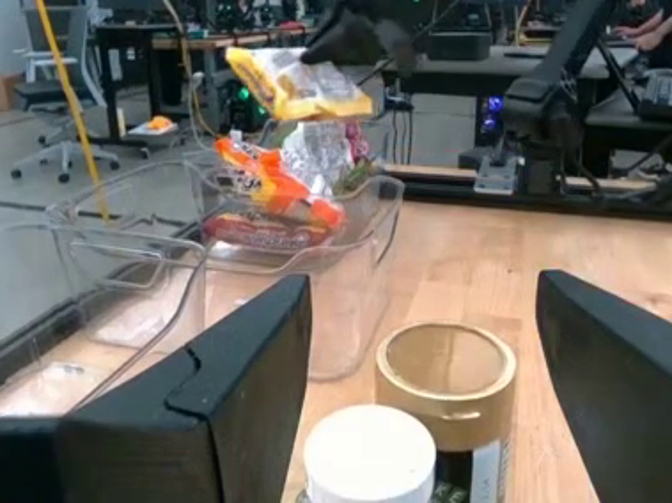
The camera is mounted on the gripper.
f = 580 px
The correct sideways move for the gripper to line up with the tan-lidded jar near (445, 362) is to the right.
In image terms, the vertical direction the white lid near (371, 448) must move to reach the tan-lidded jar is up.
